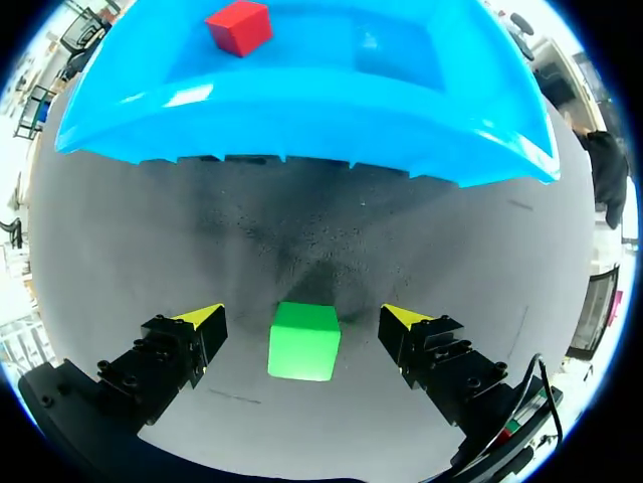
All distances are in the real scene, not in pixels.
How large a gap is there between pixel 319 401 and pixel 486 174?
0.168 m

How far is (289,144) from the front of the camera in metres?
0.083

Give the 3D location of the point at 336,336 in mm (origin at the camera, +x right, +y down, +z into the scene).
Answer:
(11, 42, 81)

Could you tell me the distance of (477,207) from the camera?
0.342 ft

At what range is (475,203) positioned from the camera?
104mm

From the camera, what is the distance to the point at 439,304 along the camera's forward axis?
10.8 centimetres

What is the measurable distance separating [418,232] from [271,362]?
0.099m

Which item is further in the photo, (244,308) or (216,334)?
(244,308)

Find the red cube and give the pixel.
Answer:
[240,25]

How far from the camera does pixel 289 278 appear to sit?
0.109 m

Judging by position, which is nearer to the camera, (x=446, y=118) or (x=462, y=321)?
(x=446, y=118)

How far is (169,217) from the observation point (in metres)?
0.109

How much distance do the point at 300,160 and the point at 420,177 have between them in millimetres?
66

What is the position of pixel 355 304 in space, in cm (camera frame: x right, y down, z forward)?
(2.4, 3.8, 10.9)

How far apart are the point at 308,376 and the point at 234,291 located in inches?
2.38

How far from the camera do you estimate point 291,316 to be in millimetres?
91

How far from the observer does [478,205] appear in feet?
0.342
